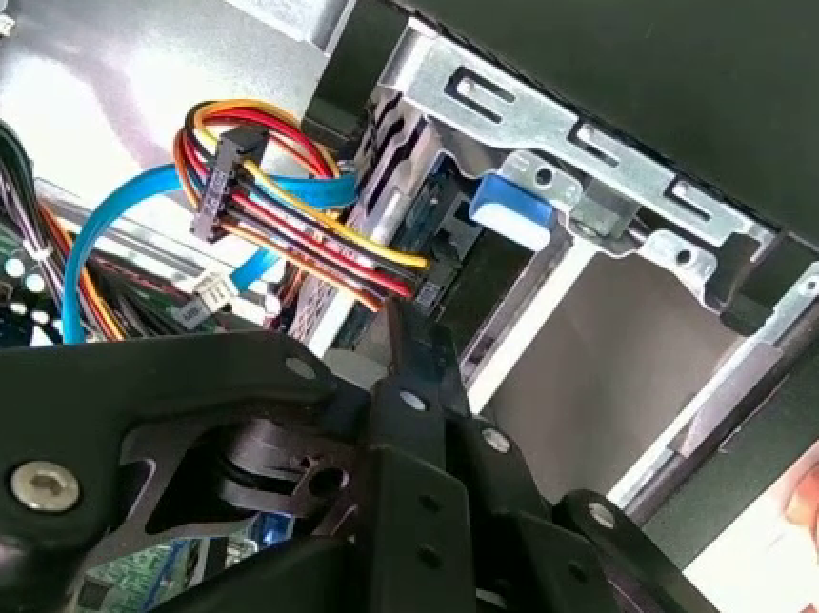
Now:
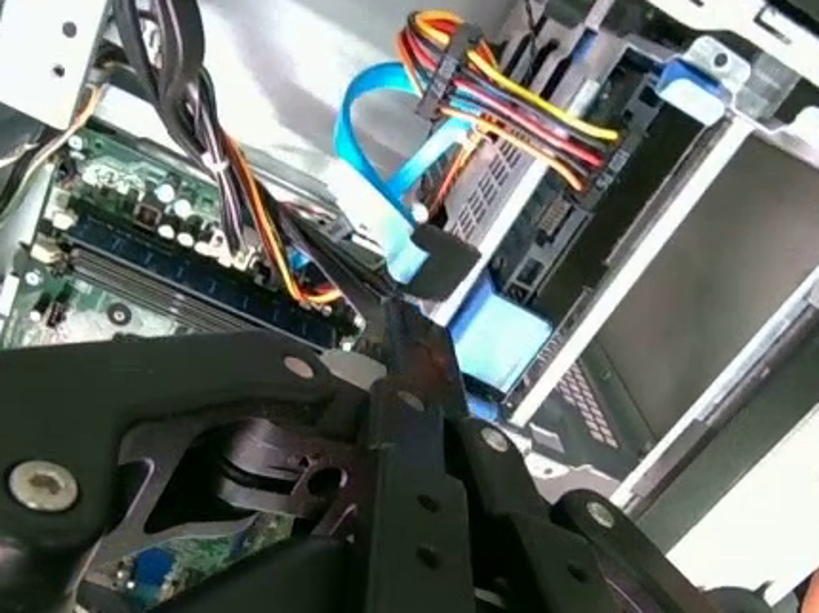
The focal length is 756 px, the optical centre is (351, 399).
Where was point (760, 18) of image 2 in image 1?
[576, 135]
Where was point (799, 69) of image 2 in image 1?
[633, 195]
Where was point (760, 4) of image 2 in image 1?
[572, 120]
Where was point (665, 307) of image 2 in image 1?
[558, 403]
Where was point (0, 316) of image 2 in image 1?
out of view
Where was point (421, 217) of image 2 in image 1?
[275, 309]
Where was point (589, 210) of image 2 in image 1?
hidden
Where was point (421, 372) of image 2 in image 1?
on the gripper
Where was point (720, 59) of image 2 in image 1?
[543, 175]
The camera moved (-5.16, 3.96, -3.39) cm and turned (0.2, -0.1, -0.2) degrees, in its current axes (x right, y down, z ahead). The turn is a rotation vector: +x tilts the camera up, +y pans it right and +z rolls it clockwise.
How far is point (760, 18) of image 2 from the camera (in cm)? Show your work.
Same point in image 1: (576, 135)
Lens distortion: small
Corrected for the turn = (576, 135) rotated by (-0.2, 0.1, 0.2) degrees = (578, 139)
Disparity in x = 578 - 760 = -182 px
Pixels from centre = 578 - 351 = 227 px
Depth = (focal length * move right - pixels from centre * move ahead) / disparity = (756 * (-5.16) - 227 * (-3.39)) / (-182) = (-3900.96 - (-769.53)) / (-182) = -3131.43 / (-182) = 17.2 cm
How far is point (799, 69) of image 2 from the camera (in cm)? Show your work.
Same point in image 1: (633, 195)
Lens distortion: small
Corrected for the turn = (633, 195) rotated by (-0.2, 0.1, 0.2) degrees = (635, 199)
Disparity in x = 635 - 799 = -164 px
Pixels from centre = 635 - 351 = 284 px
Depth = (focal length * move right - pixels from centre * move ahead) / disparity = (756 * (-5.16) - 284 * (-3.39)) / (-164) = (-3900.96 - (-962.76)) / (-164) = -2938.2 / (-164) = 17.9 cm
